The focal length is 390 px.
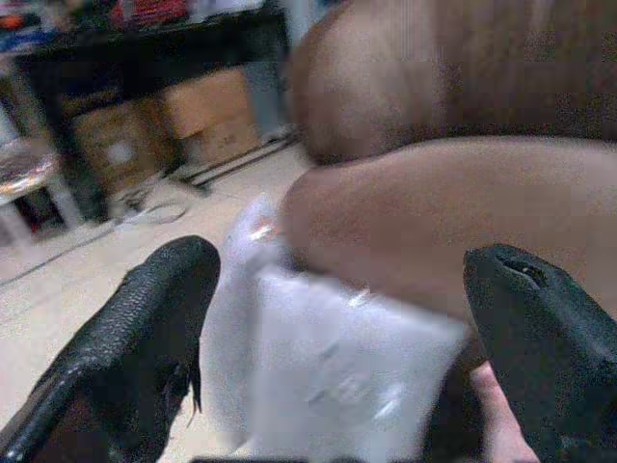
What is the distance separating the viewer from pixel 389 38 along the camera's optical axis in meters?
0.785

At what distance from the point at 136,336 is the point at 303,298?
453 millimetres

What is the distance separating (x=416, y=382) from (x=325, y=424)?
11.0 centimetres

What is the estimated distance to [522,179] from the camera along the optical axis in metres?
0.565

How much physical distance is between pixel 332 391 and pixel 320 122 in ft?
1.674

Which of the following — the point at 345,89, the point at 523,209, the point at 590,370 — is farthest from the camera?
the point at 345,89

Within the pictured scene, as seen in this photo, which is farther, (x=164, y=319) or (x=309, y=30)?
(x=309, y=30)

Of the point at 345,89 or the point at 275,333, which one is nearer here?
the point at 275,333

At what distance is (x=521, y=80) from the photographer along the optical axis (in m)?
0.745

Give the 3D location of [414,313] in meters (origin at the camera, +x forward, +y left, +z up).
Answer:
(0.447, -0.117, -0.094)

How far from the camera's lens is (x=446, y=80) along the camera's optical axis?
804mm

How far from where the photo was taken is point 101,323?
0.063 m

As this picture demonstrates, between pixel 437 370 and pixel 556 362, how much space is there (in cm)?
37.9

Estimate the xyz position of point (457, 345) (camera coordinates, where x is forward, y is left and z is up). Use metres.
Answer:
(0.412, -0.154, -0.120)

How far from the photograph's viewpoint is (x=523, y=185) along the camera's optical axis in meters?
0.549

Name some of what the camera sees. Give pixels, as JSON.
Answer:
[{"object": "dark table", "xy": [145, 48]}]

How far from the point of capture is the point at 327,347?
1.476 feet

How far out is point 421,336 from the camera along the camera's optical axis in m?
0.417
